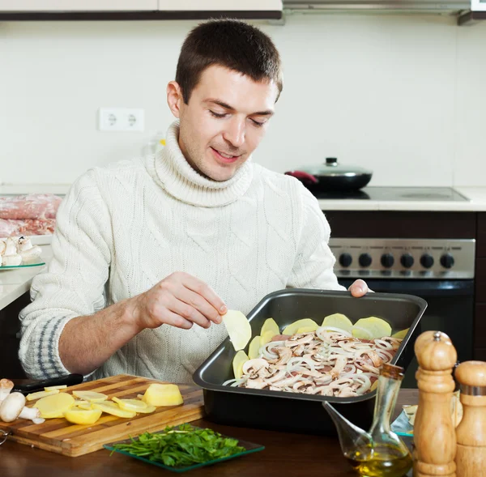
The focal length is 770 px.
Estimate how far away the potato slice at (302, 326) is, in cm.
141.5
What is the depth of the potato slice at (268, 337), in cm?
135.9
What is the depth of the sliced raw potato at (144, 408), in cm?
114.4
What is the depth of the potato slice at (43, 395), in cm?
119.9
